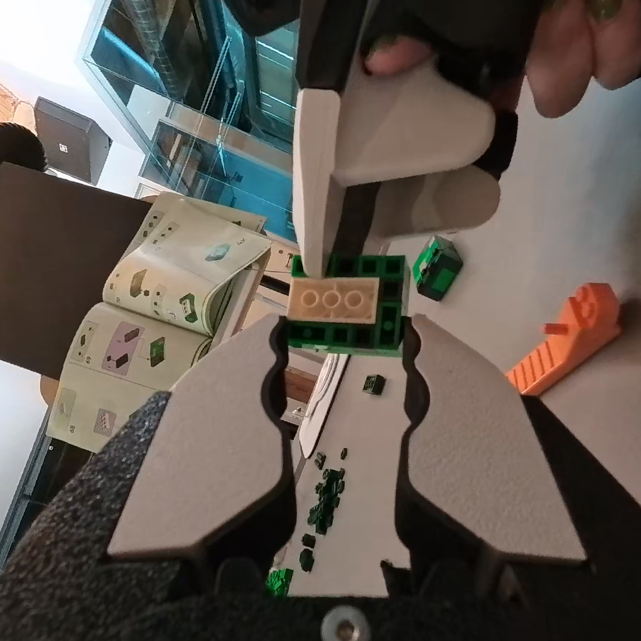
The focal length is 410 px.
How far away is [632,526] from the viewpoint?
2.40 inches

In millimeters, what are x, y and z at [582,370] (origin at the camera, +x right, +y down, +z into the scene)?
(90, 17, 132)

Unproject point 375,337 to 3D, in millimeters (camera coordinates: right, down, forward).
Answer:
(19, 6, 133)

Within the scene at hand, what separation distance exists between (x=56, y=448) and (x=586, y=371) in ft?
15.770

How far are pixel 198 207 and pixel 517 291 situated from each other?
0.539 metres

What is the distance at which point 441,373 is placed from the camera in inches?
3.82

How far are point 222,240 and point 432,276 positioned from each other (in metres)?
0.381

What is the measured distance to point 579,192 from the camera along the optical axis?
0.578 ft

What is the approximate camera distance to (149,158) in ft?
12.944

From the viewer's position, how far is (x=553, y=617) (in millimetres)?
50

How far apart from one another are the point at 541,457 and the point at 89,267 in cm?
66.2

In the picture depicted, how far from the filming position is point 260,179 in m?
4.472

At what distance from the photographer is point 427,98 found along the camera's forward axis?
0.123 m

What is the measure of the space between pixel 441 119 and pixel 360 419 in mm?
289

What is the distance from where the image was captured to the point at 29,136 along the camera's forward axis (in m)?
1.660

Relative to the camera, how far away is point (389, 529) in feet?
0.732

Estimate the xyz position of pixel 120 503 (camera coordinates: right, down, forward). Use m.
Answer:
(-0.033, 0.031, 0.068)

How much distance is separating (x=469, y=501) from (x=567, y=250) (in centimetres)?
14.1
